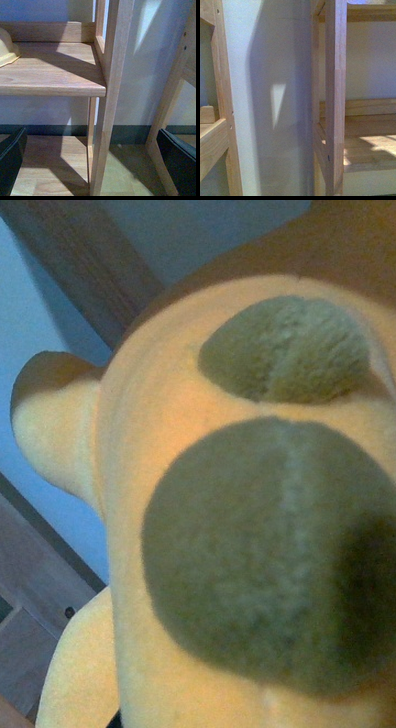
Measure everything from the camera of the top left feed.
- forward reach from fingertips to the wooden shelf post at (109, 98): 0.144 m
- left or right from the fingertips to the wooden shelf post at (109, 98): right
